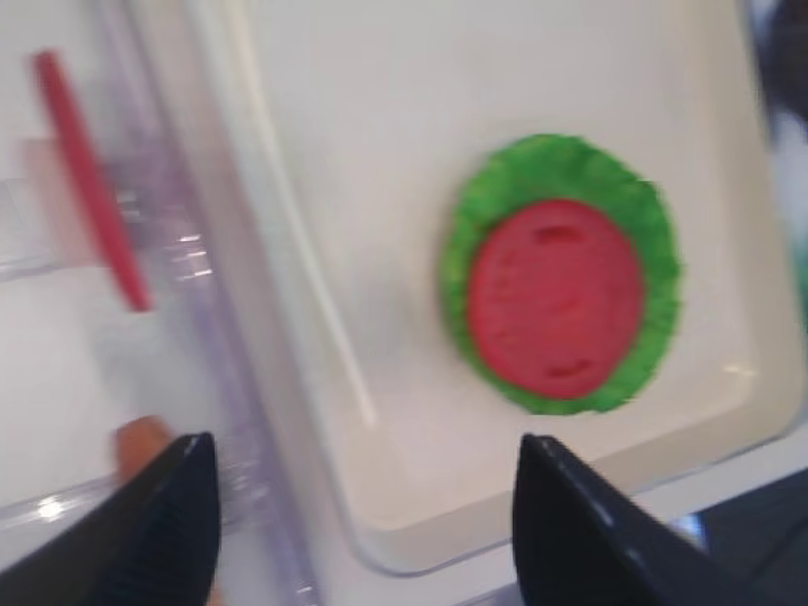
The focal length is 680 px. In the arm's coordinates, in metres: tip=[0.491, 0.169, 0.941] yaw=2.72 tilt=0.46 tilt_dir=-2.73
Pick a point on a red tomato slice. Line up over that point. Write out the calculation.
Red tomato slice: at (555, 284)
Going straight down, the gripper lands at: (236, 359)
Offset right in the picture: about 0.132 m
Offset up in the picture: about 0.028 m
Picture right, in the arm's axes = (cos(yaw), sin(yaw)) = (cos(2.72), sin(2.72)) = (-0.912, 0.409)
Picture up, in the arm's axes = (-sin(yaw), cos(yaw)) = (-0.409, -0.912)
Move = offset right * picture right + offset up * picture up = 0.132 * (-0.912, 0.409) + 0.028 * (-0.409, -0.912) = (-0.132, 0.028) m
Goal = tip + move = (0.491, 0.169) + (-0.132, 0.028) = (0.359, 0.197) m
Distance to move = sqrt((-0.132)^2 + 0.028^2) = 0.135 m
Lined up before moving (within 0.02 m)? 0.135 >= 0.02, so no
